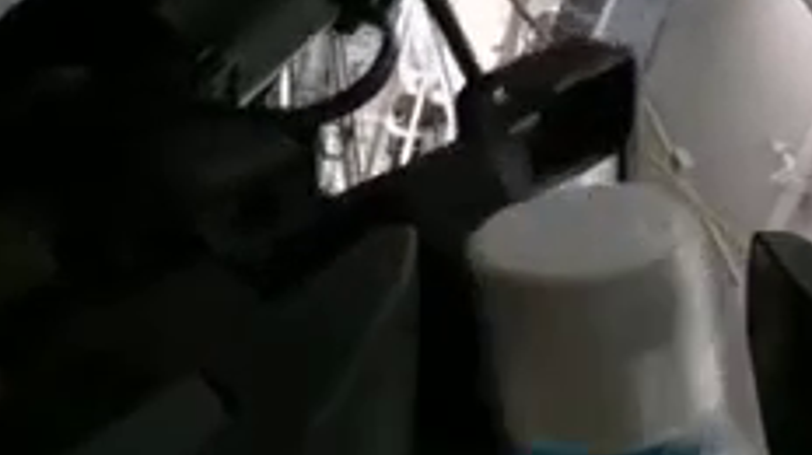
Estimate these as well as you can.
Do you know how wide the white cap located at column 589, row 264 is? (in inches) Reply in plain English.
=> Side to side, the width of the white cap located at column 589, row 264 is about 0.9 inches.
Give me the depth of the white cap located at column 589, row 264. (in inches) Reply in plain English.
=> The distance from the camera to the white cap located at column 589, row 264 is 4.5 inches.
